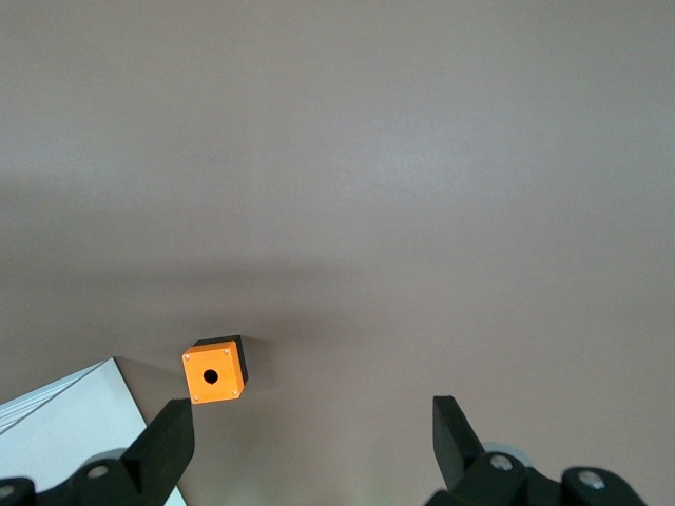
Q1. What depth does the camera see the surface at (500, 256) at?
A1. 62.9 centimetres

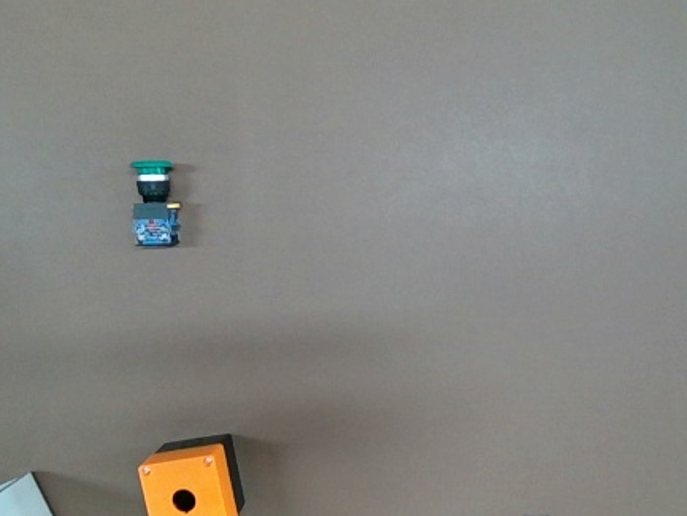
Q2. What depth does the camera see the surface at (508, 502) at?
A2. 59.3 centimetres

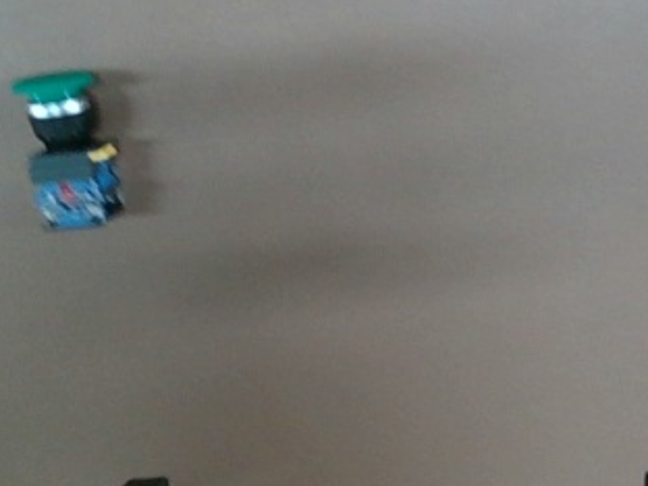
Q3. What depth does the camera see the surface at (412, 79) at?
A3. 41.5 centimetres

